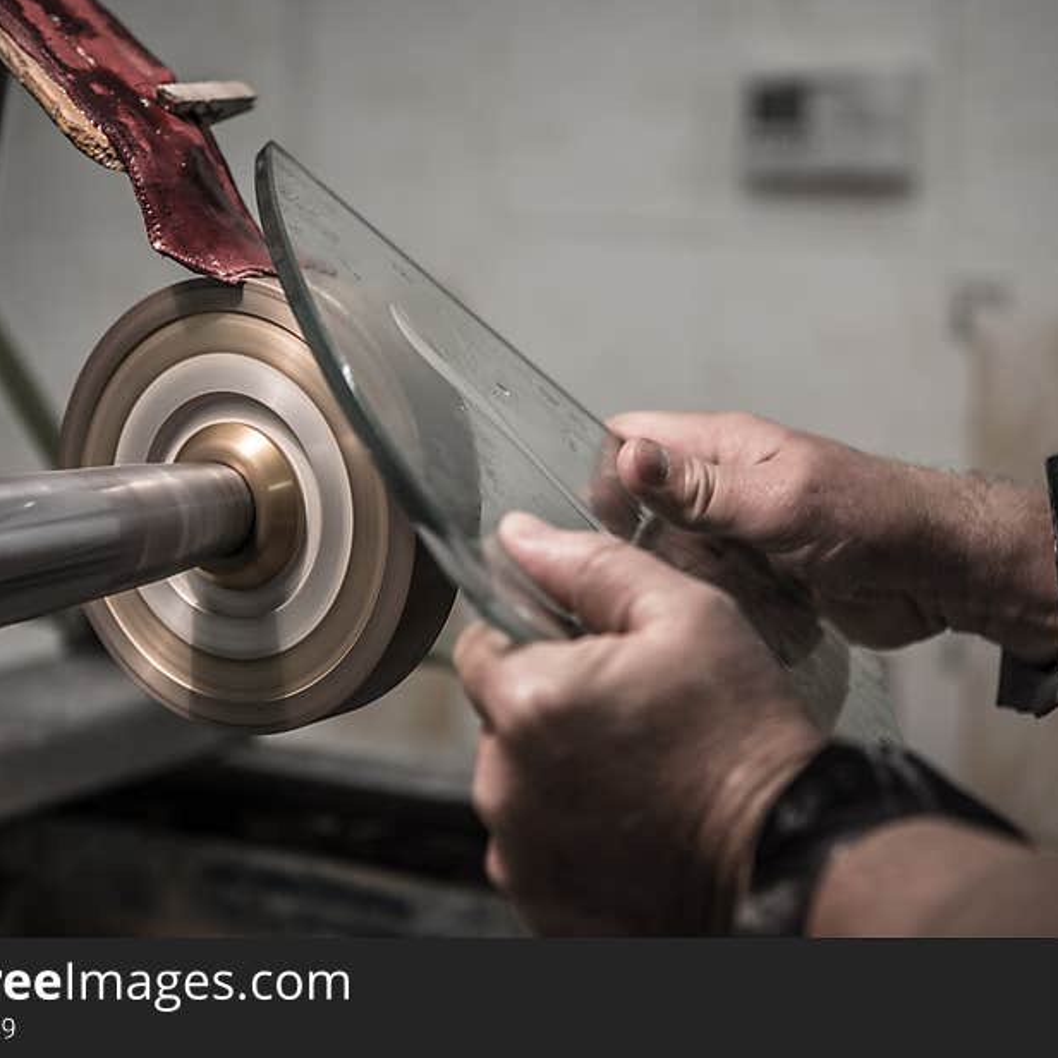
farthest of the black leather wristband at (837, 820) and the spot at pixel (1033, 610): the spot at pixel (1033, 610)
Distance (the curved glass panel at (442, 401), the black leather wristband at (837, 820)): 7.2 inches
camera range to the brass polishing wheel at (306, 529): 28.6 inches
real distance the brass polishing wheel at (306, 529) to the spot at pixel (583, 639): 4.6 inches
point-to-point distance the spot at pixel (498, 572)–the spot at pixel (306, 421): 3.9 inches
the curved glass panel distance from lens: 27.7 inches
depth at the spot at pixel (306, 421): 28.2 inches
